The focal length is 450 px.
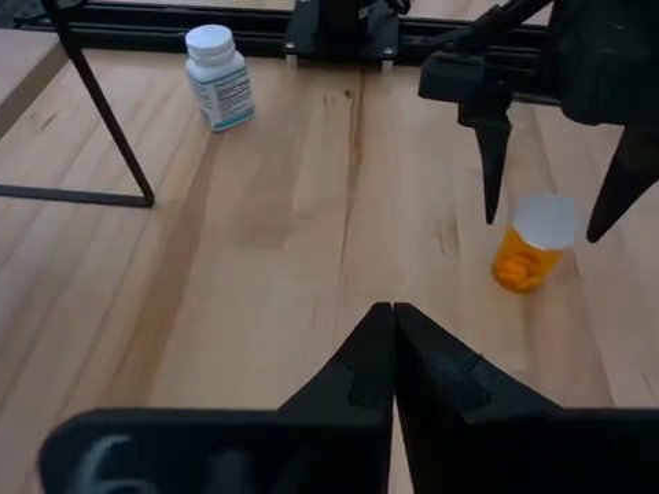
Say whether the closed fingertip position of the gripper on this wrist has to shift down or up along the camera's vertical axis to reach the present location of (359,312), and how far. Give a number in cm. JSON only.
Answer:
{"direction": "down", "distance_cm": 2.6}

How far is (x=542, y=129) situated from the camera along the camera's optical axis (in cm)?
43.1

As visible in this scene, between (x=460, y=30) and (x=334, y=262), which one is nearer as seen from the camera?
(x=334, y=262)

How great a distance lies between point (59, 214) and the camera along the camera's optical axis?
14.98 inches

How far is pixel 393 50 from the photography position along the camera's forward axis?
1.567ft

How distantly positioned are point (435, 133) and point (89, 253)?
0.321 metres

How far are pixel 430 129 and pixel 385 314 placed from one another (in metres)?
0.372

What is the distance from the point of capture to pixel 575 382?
10.98 inches

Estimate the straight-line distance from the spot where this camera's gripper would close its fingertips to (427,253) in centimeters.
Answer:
24.4

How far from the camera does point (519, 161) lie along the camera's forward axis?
0.405 meters

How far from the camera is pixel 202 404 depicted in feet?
0.920

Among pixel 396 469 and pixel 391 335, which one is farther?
pixel 396 469

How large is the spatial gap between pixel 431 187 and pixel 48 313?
0.311 metres

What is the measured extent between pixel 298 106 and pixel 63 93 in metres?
0.247

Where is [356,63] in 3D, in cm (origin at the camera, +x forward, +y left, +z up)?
(50.4, -3.1, 20.8)

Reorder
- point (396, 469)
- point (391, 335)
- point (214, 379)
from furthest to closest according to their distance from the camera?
point (214, 379), point (396, 469), point (391, 335)

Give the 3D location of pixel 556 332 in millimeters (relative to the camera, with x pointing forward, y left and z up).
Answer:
(300, -159, -60)

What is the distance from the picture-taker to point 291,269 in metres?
0.339

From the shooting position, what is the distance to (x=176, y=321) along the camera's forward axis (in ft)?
1.036

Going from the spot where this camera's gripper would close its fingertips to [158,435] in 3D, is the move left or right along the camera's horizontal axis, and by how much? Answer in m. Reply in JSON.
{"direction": "left", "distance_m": 0.030}

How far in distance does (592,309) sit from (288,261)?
22.7 cm

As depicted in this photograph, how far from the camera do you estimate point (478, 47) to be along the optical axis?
48.2 cm

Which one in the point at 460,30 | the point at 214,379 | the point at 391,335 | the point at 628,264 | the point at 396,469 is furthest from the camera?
the point at 460,30

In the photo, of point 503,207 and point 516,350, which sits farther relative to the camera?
point 503,207

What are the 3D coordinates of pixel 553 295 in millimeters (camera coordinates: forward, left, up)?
(318, -167, -36)

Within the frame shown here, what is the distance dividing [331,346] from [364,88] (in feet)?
0.979

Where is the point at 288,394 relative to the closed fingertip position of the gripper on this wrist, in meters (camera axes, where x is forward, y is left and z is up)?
(0.174, 0.042, -0.073)
